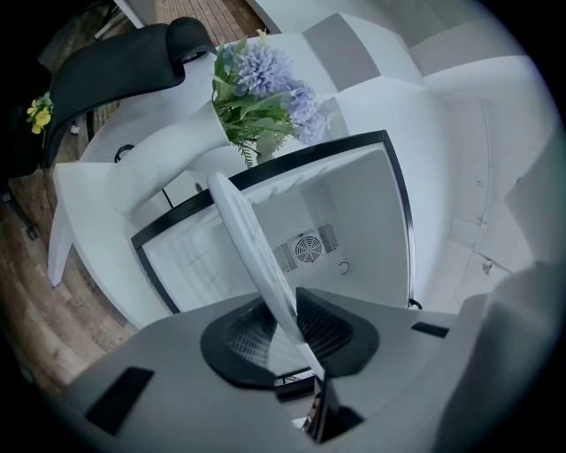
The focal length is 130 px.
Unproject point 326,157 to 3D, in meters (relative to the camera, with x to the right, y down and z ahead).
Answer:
(0.055, -0.084, 0.156)

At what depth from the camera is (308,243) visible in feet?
1.23

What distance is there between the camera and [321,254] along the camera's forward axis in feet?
1.26

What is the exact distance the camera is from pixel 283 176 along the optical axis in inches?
6.03

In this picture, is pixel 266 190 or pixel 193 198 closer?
pixel 193 198

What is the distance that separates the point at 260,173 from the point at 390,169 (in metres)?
0.20

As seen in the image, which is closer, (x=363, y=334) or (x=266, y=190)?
(x=363, y=334)

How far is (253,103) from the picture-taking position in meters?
0.10

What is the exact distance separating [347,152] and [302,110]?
0.300 feet

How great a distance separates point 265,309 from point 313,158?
16.6 centimetres

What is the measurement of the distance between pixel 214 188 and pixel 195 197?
0.10m

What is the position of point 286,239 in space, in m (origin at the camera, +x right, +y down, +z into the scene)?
(0.009, 0.042, 0.368)

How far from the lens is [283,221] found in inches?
14.21

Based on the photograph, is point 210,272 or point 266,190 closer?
point 266,190

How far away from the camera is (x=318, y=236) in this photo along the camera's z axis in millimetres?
377

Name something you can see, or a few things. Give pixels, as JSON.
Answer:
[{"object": "shelf", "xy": [256, 257]}]

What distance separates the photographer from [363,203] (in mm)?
257

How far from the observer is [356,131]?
478 mm
